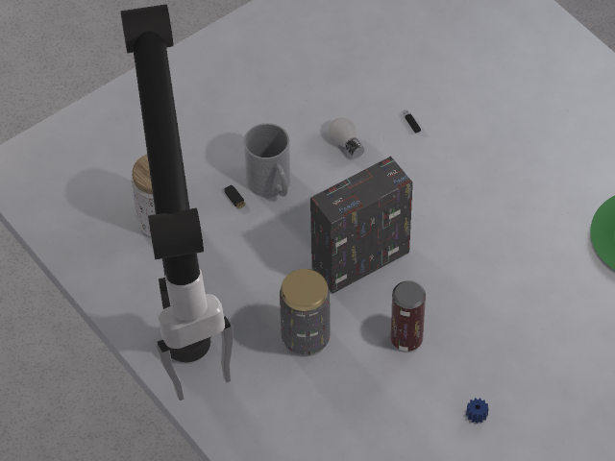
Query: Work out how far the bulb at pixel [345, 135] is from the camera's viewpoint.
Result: The camera is 3.38 m from the bulb at pixel [345, 135].
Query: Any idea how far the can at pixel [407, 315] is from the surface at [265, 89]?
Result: 0.62 m
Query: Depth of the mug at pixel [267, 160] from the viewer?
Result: Somewhere near 3.27 m.
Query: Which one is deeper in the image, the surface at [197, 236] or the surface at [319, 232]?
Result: Probably the surface at [319, 232].
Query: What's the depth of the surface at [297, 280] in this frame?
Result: It's 3.08 m away.
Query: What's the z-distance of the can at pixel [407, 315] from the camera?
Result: Around 3.07 m.
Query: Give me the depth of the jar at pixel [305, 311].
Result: It's 3.06 m away.
